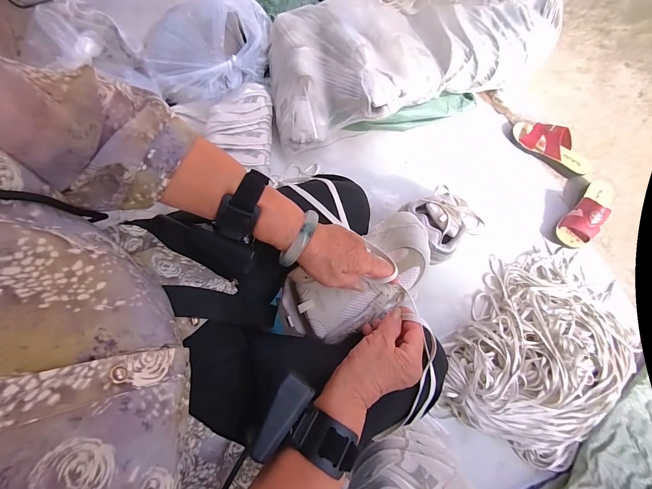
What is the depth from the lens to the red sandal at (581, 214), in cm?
79.4
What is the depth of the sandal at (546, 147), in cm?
84.9
